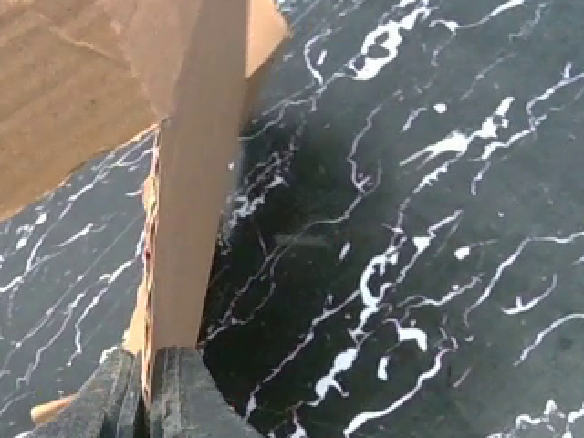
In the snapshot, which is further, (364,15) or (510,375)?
(364,15)

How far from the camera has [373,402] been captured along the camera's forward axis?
0.337 metres

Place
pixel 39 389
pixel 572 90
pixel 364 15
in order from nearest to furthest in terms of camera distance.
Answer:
1. pixel 572 90
2. pixel 39 389
3. pixel 364 15

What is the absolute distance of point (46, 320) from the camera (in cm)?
44.0

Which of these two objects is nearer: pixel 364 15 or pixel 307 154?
pixel 307 154

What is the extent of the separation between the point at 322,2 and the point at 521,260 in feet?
0.752

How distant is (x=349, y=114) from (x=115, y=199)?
0.527ft

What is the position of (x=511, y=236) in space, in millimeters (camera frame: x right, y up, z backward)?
(102, -9, -356)

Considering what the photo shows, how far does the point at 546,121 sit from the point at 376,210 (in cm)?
9.2

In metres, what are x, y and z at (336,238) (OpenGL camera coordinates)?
(0.023, -0.011, -0.391)

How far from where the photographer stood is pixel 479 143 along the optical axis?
15.34 inches

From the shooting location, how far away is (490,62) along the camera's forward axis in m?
0.413

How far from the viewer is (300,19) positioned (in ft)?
1.603

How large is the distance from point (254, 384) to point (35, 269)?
192 mm

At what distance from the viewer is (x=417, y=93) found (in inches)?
16.56

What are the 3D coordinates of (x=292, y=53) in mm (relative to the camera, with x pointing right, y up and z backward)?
(-1, 105, -475)

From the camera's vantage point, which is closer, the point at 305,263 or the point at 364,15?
the point at 305,263

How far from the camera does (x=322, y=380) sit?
35.2 centimetres

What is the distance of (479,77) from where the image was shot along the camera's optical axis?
0.411 meters

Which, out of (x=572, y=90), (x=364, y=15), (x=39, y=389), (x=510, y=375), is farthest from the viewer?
(x=364, y=15)

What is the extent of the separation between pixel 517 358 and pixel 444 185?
100mm

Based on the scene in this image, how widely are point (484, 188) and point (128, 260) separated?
8.25 inches

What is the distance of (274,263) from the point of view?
397mm
